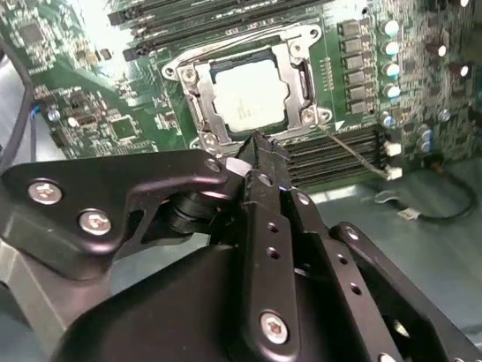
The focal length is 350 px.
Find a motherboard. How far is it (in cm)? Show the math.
Location: (147, 57)
Opposite edges: (31, 75), (479, 75)
Span in pixels = 479 − 31 = 448 px
Real span ≈ 29.4 cm
Depth = focal length × real span ÷ span in pixels = 350 × 29.4 ÷ 448 = 23.0 cm
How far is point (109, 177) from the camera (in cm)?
8.3
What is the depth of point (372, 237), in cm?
23.0
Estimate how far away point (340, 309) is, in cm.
7.6
